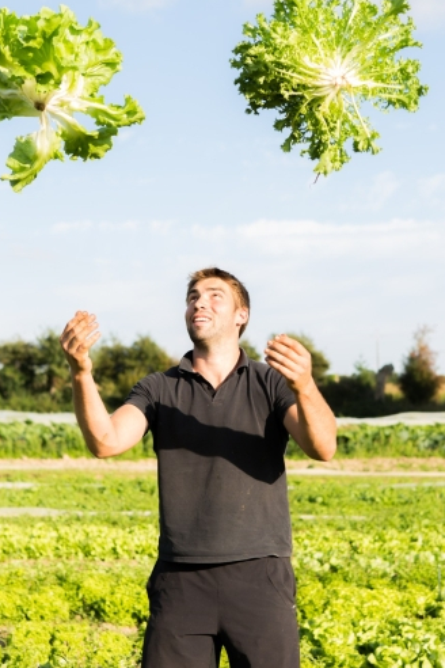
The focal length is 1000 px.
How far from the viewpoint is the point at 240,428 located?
163 inches

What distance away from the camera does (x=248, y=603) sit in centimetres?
397

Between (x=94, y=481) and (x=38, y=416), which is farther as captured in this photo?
(x=38, y=416)

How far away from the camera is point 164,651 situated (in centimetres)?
395

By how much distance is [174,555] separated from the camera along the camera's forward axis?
4007 mm

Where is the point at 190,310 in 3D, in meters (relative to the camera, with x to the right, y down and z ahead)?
(-0.13, -0.10, 4.24)

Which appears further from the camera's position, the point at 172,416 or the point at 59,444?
the point at 59,444

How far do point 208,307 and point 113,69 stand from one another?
3.37ft

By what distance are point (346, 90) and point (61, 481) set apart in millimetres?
15488

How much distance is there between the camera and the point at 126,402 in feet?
13.9

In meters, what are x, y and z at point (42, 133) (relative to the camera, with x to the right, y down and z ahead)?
(-0.70, -0.78, 3.90)

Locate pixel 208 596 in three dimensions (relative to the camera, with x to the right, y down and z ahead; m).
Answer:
(-0.06, 1.04, 3.97)

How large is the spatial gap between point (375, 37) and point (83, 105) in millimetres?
1695

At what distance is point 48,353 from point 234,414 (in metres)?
35.7

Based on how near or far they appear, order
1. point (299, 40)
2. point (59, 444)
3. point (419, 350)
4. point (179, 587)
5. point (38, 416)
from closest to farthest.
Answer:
point (179, 587) → point (299, 40) → point (59, 444) → point (38, 416) → point (419, 350)

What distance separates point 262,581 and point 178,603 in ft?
1.14

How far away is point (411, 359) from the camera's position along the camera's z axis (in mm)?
41832

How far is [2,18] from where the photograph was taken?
12.4ft

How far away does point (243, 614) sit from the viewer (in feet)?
13.0

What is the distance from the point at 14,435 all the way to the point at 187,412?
21.0 meters

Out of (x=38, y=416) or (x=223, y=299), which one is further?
(x=38, y=416)

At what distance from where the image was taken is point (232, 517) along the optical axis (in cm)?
403

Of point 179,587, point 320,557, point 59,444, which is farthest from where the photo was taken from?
point 59,444
